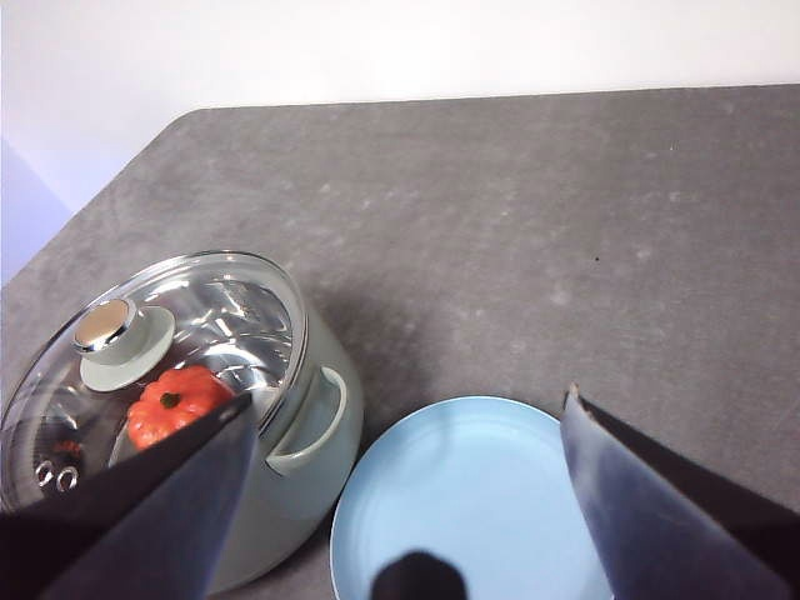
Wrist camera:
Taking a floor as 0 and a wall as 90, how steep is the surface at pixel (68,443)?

75 degrees

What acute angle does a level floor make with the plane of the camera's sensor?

44 degrees

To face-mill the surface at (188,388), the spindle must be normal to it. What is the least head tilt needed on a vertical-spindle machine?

20 degrees

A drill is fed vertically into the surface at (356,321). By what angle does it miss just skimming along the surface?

90 degrees

